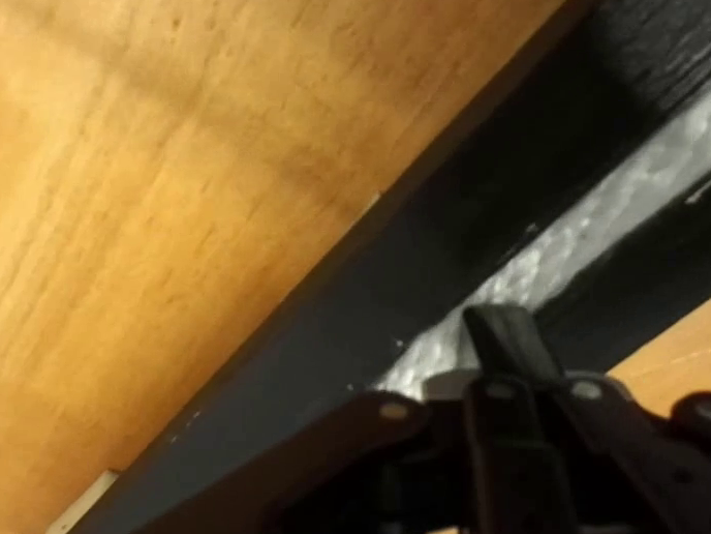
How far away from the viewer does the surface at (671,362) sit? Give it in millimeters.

247 millimeters

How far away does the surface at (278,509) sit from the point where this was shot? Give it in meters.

0.096 meters

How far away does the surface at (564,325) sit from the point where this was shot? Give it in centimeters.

16.9 centimeters

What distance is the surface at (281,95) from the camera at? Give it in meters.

0.205 meters

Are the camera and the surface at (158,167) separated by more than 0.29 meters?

No

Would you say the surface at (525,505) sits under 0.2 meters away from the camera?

Yes

